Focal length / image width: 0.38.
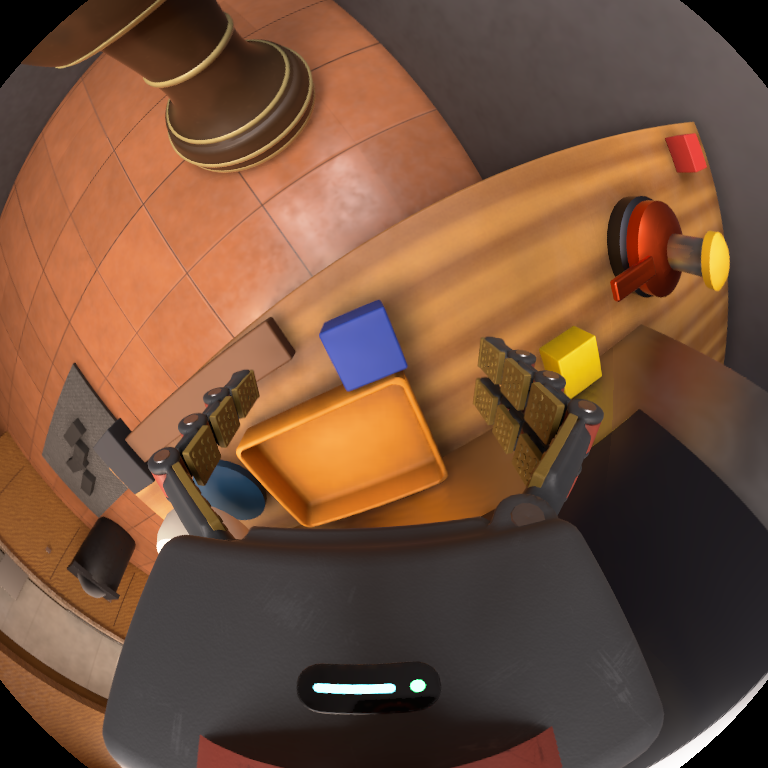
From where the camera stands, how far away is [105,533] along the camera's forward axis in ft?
4.509

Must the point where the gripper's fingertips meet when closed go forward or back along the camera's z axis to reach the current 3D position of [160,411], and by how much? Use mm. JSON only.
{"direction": "forward", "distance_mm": 50}

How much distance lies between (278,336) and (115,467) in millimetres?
275

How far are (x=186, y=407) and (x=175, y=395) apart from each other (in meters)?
0.015

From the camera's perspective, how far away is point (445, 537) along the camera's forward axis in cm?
5.1

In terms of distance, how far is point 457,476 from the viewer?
25.8 cm

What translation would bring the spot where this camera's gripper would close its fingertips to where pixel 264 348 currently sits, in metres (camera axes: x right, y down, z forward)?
(-0.079, -0.022, 0.037)

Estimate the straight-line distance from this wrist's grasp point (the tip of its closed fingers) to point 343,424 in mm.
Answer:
101

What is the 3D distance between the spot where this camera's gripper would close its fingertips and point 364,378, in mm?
39

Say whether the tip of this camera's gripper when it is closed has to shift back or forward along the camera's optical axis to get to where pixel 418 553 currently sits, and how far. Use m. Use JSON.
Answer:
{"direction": "back", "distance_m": 0.124}

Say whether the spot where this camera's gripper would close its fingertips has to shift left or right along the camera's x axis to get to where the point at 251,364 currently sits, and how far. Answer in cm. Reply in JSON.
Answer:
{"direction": "left", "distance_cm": 9.2}

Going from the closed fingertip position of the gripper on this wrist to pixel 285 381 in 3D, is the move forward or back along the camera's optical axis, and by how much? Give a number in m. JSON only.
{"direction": "forward", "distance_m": 0.070}

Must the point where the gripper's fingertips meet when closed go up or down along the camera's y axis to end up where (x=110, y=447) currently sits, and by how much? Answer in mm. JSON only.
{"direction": "down", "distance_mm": 75}

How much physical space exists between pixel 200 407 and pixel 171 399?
32mm

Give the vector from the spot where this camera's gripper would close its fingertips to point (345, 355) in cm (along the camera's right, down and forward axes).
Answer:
(-1.6, -1.5, 3.0)

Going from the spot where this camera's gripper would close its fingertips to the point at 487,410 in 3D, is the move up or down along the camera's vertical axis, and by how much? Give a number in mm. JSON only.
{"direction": "down", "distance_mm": 19}

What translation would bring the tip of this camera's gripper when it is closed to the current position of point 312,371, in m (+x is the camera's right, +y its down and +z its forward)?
(-0.049, -0.006, 0.068)

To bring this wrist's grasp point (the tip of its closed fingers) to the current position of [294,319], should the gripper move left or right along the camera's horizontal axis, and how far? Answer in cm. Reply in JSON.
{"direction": "left", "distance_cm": 5.9}

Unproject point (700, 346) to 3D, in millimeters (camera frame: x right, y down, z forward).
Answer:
(519, -62, 273)

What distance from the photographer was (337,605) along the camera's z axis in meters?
0.036
